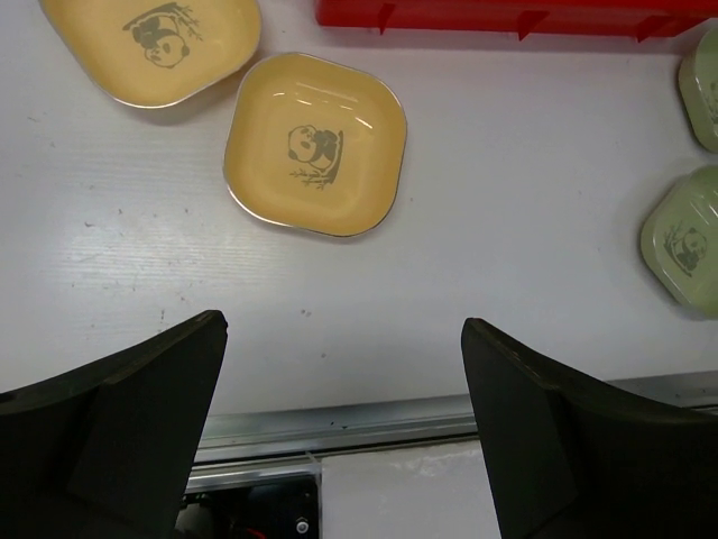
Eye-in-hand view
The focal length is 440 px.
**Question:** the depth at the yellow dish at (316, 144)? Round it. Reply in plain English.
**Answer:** The photo places the yellow dish at (316, 144) at a depth of 0.39 m.

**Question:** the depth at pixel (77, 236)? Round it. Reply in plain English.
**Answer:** The photo places pixel (77, 236) at a depth of 0.35 m.

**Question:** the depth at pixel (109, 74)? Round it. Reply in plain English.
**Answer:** The photo places pixel (109, 74) at a depth of 0.35 m.

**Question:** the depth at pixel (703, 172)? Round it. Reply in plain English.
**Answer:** The photo places pixel (703, 172) at a depth of 0.46 m.

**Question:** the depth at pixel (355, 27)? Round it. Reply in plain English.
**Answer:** The photo places pixel (355, 27) at a depth of 0.40 m.

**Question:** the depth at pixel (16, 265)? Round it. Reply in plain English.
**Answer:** The photo places pixel (16, 265) at a depth of 0.34 m.

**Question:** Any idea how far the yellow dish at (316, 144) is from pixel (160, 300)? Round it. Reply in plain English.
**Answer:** The distance from the yellow dish at (316, 144) to pixel (160, 300) is 0.19 m.

